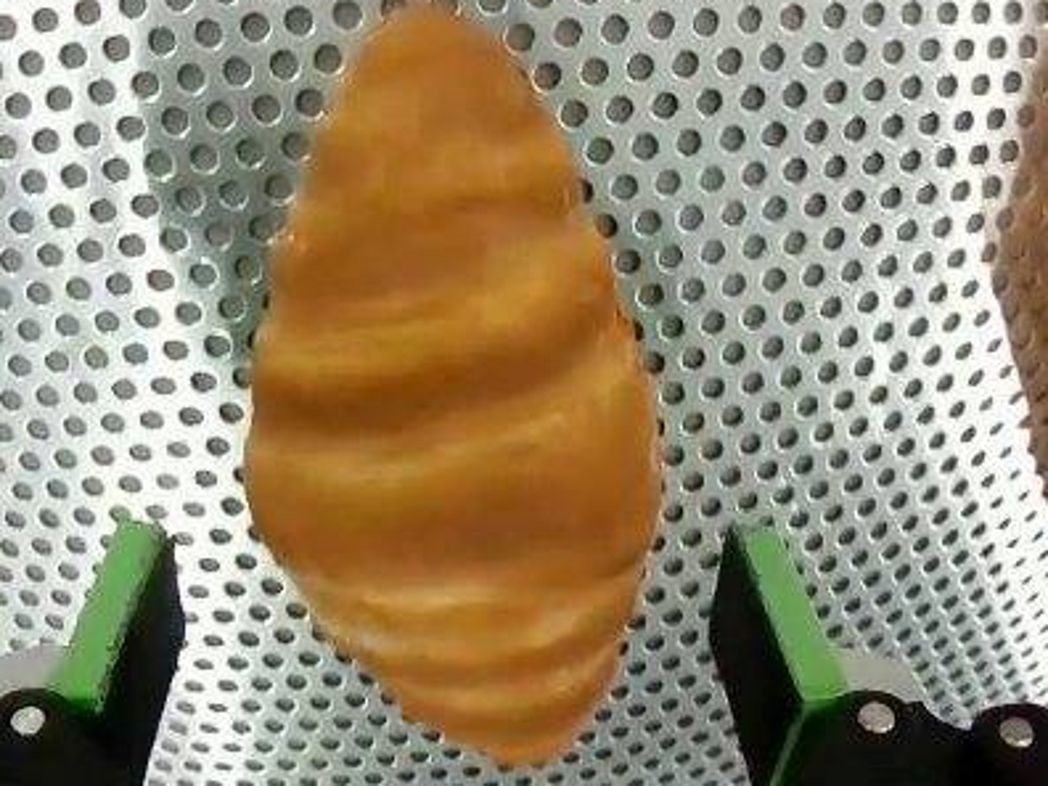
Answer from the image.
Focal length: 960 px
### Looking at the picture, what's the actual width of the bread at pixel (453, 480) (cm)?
6.1

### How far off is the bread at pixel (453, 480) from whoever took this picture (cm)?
13.4

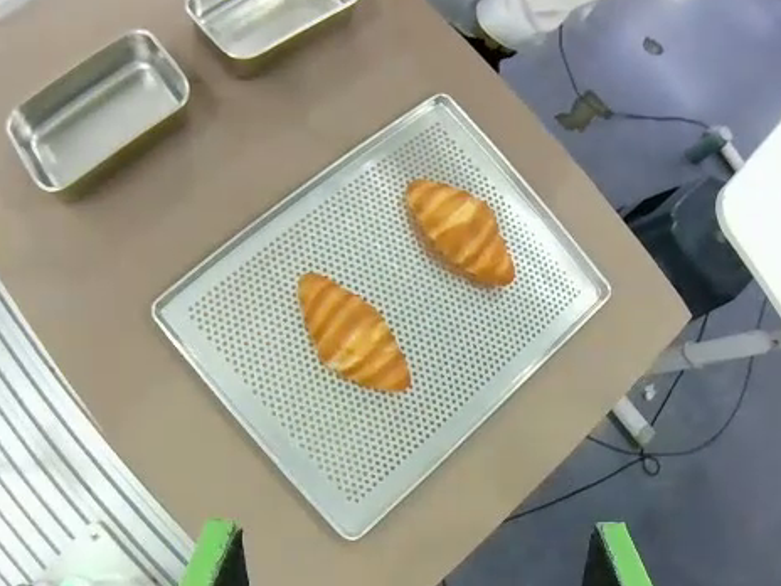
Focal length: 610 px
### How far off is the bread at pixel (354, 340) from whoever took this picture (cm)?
56.6

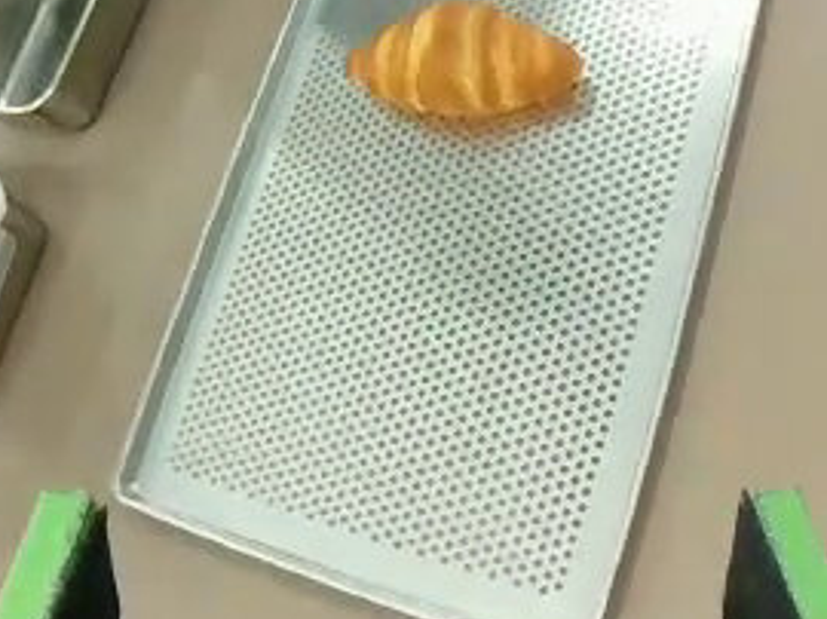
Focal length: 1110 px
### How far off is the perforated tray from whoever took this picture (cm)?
59.7

